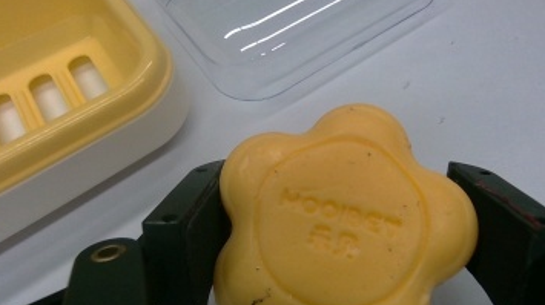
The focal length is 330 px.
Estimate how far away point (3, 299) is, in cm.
11.0
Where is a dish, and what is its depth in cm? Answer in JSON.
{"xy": [48, 95], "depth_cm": 14.2}
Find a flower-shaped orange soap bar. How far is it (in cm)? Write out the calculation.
Pixel: (341, 226)
Endpoints: (232, 219), (476, 233)
Span in the image = √((476 - 232)² + (233 - 219)²) = 244 px
Physical span ≈ 5.3 cm
Distance = focal length × physical span / span in the image = 330 × 5.3 / 244 = 7.2 cm
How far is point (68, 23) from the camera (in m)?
0.15
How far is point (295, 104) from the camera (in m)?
0.14
